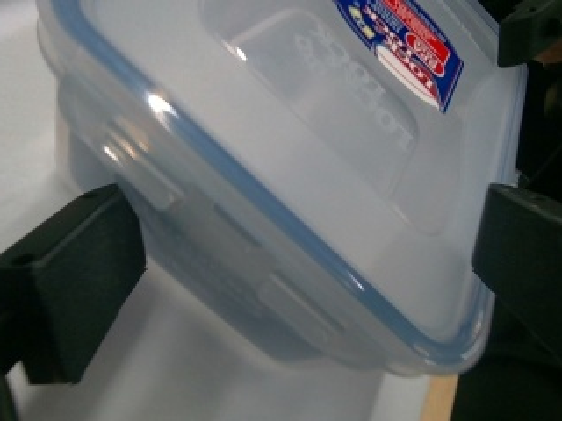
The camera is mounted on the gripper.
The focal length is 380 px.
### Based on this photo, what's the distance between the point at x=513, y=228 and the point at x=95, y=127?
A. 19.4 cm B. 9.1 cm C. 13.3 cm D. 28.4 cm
B. 9.1 cm

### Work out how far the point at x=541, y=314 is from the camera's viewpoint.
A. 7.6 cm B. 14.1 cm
A. 7.6 cm

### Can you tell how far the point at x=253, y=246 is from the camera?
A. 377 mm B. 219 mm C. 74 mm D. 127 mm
C. 74 mm

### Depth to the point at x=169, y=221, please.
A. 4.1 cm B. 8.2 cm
B. 8.2 cm

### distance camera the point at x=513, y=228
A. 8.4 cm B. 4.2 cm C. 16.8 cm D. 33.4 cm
A. 8.4 cm

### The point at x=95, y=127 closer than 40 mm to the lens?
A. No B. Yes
A. No

